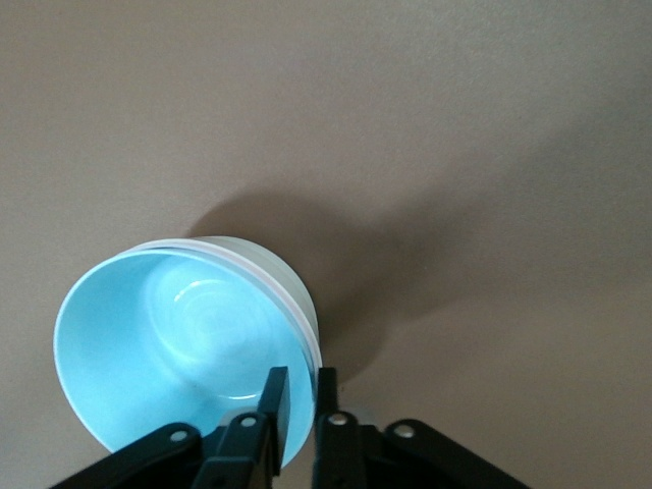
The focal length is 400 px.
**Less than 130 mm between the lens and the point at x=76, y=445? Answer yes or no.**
No

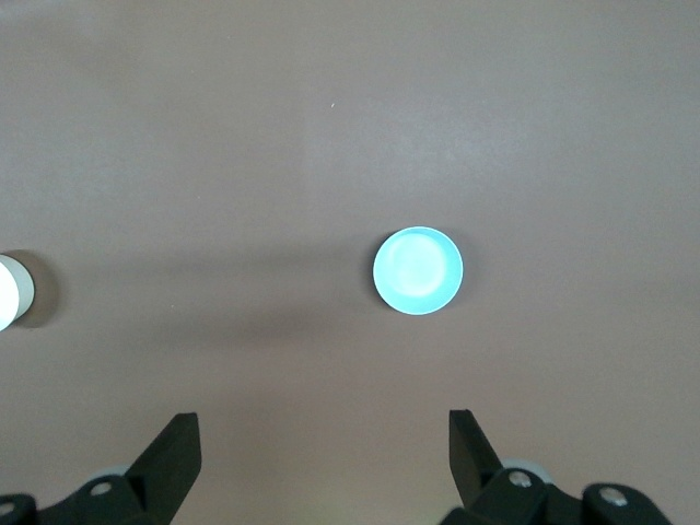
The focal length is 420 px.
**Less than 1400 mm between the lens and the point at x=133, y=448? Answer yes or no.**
Yes

